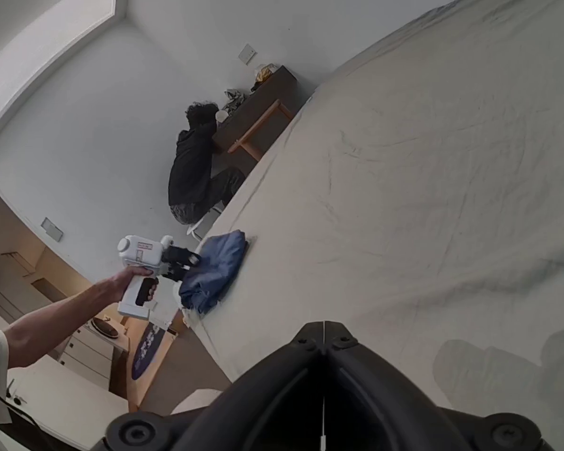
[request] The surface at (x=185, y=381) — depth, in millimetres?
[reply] 1574 millimetres.
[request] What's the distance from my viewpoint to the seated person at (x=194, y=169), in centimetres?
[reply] 174.6 centimetres.
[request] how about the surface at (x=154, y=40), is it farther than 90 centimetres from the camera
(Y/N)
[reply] Y.
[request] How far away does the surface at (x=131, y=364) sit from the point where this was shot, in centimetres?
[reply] 280.3 centimetres.
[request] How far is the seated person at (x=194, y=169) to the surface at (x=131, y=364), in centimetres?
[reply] 270.9 centimetres.
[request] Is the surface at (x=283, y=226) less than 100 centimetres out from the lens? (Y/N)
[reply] Y.
